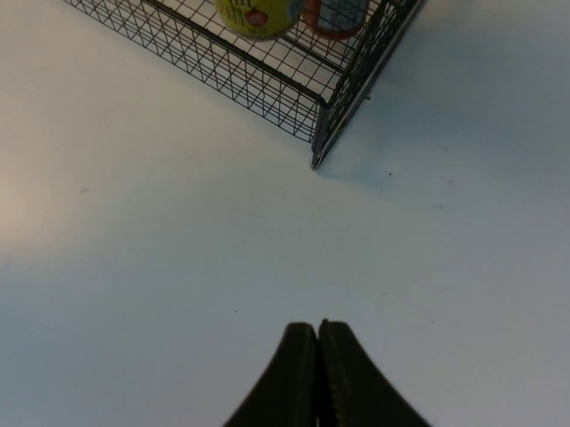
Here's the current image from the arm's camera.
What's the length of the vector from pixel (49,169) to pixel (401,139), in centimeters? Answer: ~28.3cm
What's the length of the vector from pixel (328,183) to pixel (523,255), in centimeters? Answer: ~16.8cm
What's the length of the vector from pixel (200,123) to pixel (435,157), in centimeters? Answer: ~19.6cm
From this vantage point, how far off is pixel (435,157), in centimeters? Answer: ~44.8cm
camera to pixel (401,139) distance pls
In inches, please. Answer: ~17.8in
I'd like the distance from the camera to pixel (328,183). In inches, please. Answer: ~17.2in
